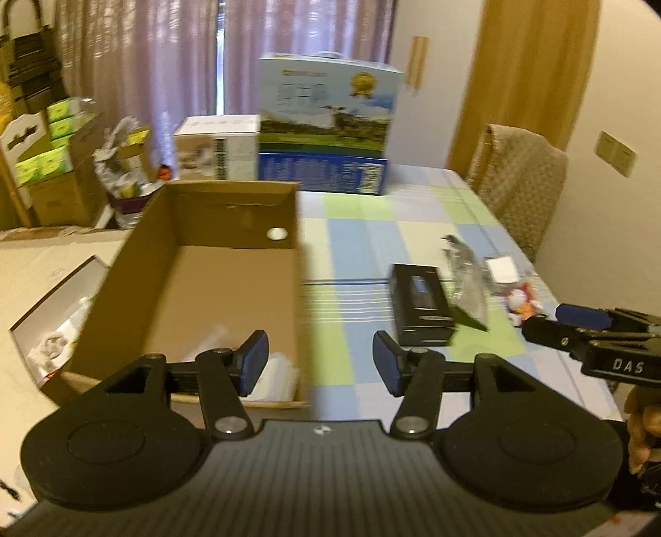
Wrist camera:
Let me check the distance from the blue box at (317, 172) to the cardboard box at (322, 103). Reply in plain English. The estimated distance from the cardboard box at (322, 103) to the blue box at (317, 172) is 15.4 centimeters.
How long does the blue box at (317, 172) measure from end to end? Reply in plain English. Physically, the blue box at (317, 172) is about 28.0 centimeters in length.
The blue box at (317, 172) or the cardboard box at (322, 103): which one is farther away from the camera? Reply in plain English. Comparing the blue box at (317, 172) with the cardboard box at (322, 103), the object at greater depth is the blue box.
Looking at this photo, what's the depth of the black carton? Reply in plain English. The black carton appears at a camera distance of 39.4 centimeters.
